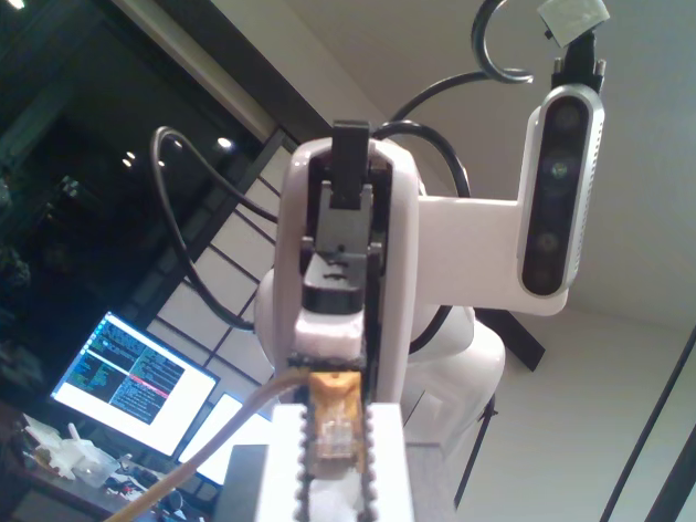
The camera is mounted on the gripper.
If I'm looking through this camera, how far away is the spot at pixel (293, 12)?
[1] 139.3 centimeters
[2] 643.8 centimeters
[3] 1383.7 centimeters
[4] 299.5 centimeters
4
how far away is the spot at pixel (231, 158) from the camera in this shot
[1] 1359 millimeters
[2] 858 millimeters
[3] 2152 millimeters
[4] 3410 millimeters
4
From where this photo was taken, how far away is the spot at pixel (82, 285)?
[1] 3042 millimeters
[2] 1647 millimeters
1
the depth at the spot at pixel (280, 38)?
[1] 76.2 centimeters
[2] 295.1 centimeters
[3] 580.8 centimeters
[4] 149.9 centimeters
2
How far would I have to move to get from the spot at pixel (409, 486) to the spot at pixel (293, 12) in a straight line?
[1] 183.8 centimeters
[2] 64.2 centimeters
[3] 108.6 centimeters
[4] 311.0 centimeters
4
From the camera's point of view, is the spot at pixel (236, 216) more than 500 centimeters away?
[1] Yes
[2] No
2
